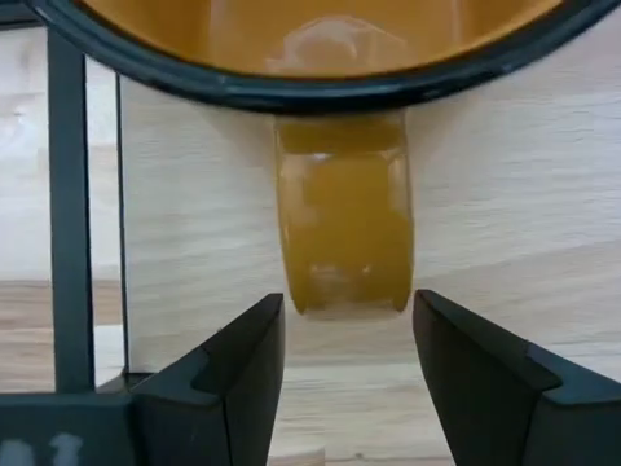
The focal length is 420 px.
camera to the yellow mug seen at (342,227) distance pls

Around 0.086 m.

Shift needed to aim at the yellow mug seen at (342,227), excluding any forward motion?

0.003 m left, then 0.028 m up.

